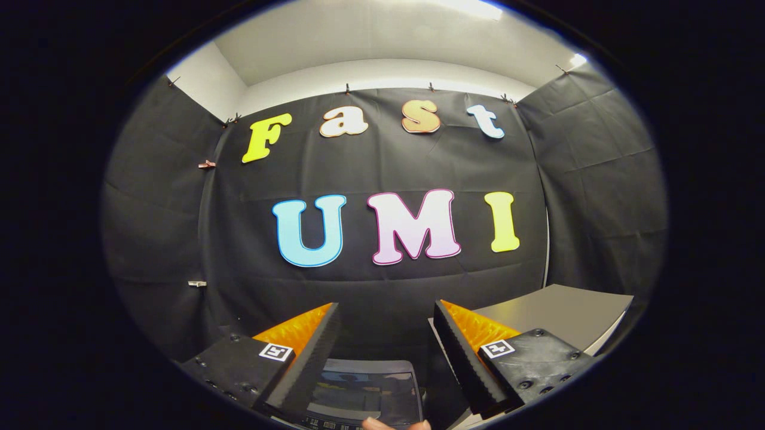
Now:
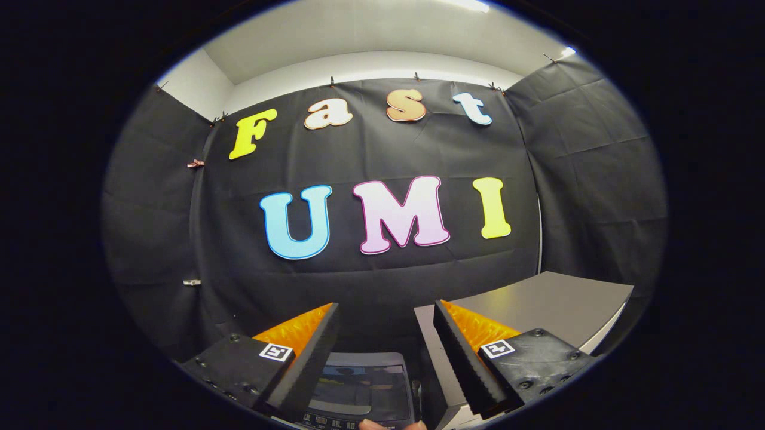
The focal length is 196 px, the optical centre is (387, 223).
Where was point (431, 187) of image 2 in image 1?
[445, 200]
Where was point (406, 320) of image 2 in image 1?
[416, 330]
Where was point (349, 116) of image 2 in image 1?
[365, 125]
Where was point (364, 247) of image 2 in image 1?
[377, 258]
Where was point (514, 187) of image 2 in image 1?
[524, 202]
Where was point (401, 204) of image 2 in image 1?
[415, 217]
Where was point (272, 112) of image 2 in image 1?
[287, 117]
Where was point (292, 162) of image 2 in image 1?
[307, 169]
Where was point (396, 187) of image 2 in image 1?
[410, 200]
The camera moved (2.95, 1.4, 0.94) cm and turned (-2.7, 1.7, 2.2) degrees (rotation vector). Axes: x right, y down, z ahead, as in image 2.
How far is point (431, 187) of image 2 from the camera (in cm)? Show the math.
In image 1: (445, 200)
Lens distortion: small
Corrected for the turn = (445, 200) rotated by (2.7, -1.7, -2.2) degrees = (438, 189)
Shift in x = 438 − 431 = 7 px, too small to triangulate
Depth ≈ 78.9 cm
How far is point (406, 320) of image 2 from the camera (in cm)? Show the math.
In image 1: (416, 330)
Lens distortion: too large to triangulate
Depth ≈ 68.5 cm
